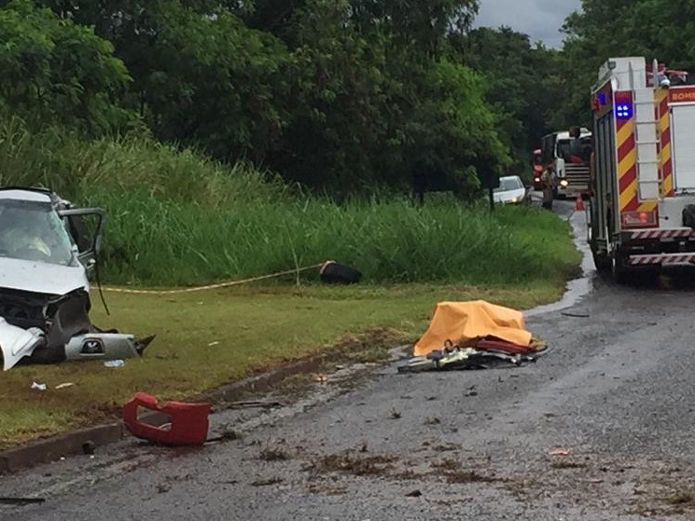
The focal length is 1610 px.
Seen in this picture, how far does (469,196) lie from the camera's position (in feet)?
139

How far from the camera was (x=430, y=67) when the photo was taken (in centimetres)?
3898

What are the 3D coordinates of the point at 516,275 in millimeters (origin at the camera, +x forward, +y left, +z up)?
(21651, -2283, -202)

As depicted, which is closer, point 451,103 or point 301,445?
point 301,445

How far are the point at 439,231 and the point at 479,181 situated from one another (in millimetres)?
21641

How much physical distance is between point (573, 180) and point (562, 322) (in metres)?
10.2

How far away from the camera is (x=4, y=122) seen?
2568cm

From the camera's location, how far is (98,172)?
2549 centimetres

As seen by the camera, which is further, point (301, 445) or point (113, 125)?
point (113, 125)

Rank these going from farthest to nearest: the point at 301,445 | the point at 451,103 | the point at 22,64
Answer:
the point at 451,103 > the point at 22,64 > the point at 301,445

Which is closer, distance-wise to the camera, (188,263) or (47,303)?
(47,303)

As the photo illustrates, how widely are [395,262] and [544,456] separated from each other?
1236 centimetres

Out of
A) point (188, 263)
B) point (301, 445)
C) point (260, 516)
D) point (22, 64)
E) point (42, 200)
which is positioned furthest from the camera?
point (22, 64)

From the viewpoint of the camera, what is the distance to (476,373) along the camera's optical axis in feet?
42.2

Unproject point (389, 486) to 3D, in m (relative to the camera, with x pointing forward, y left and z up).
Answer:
(8.28, -0.22, -1.16)

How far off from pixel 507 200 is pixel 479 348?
42126 millimetres

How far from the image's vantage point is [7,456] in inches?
361

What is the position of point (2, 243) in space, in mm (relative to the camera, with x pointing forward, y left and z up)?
(14361, 3035, 148)

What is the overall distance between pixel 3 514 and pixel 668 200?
13340mm

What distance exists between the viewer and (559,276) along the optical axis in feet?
76.9

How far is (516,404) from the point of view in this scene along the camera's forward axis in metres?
11.0

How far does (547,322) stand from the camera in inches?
656

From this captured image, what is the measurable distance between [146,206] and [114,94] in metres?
9.11
